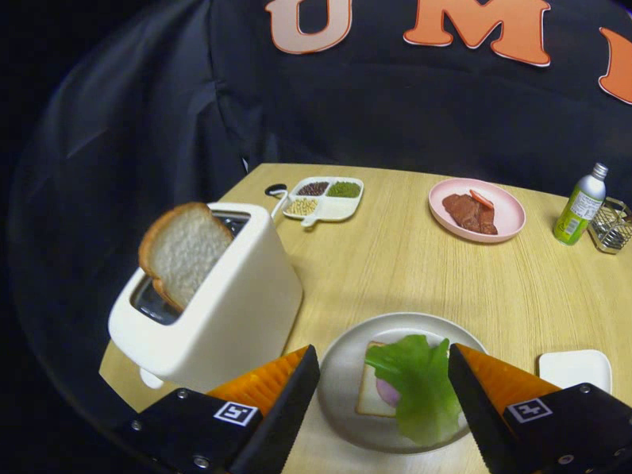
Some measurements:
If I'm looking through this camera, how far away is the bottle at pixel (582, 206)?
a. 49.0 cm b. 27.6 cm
b
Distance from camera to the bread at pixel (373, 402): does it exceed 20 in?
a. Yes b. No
b
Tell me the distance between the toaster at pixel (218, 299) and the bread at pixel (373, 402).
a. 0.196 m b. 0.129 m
a
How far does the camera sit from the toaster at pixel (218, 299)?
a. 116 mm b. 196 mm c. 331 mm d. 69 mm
b
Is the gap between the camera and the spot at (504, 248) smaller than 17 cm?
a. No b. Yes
a
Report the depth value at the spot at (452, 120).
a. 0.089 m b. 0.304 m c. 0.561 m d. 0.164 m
c
